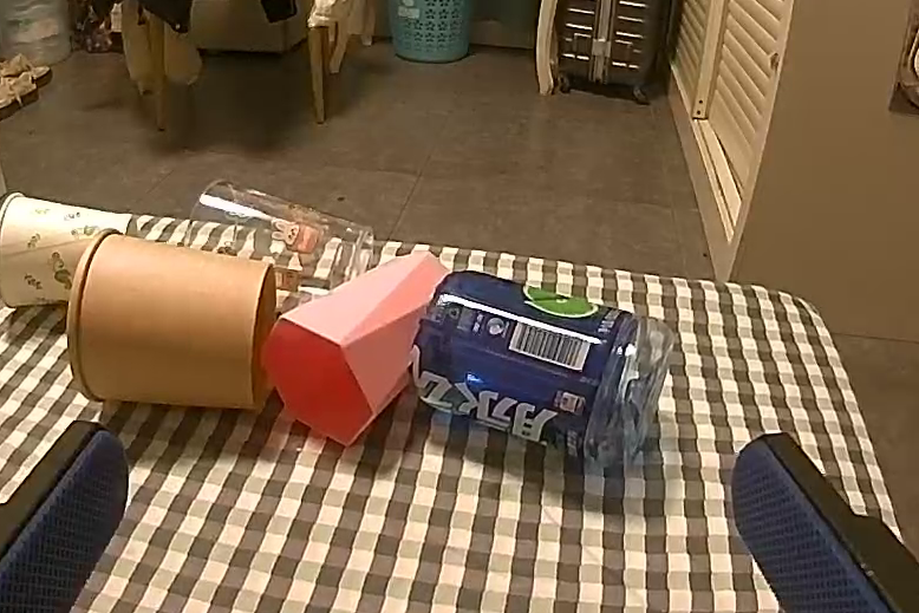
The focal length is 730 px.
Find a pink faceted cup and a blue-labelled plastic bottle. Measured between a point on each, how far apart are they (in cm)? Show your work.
Pink faceted cup: pixel (357, 344), depth ≈ 31.3 cm
Blue-labelled plastic bottle: pixel (535, 373), depth ≈ 30.6 cm
Gap across the image ≈ 7.8 cm
Depth gap = 31.3 − 30.6 = 0.7 cm
Total distance = √(gap across the image² + depth gap²) = √(7.8² + 0.7²) = 7.8 cm
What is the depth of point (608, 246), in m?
1.50
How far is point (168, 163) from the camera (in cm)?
176.0
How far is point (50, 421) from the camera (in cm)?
33.2
